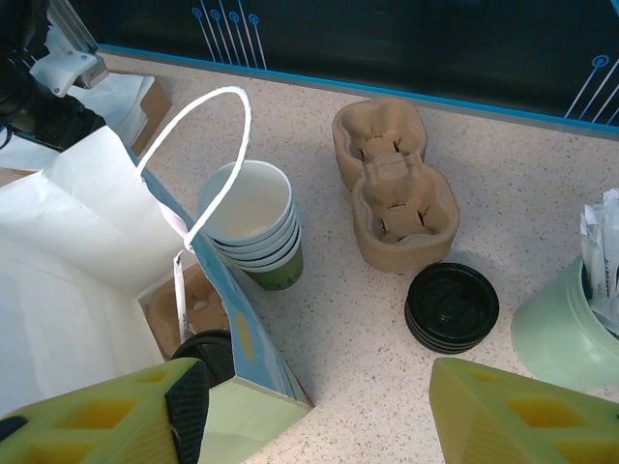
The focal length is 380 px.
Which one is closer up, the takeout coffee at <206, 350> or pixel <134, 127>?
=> the takeout coffee at <206, 350>
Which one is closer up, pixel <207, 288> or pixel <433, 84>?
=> pixel <207, 288>
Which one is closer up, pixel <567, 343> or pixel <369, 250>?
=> pixel <567, 343>
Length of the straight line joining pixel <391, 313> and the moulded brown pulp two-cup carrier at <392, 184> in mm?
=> 153 mm
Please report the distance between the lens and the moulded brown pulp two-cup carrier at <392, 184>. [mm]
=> 427 mm
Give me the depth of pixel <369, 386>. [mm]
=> 416 mm
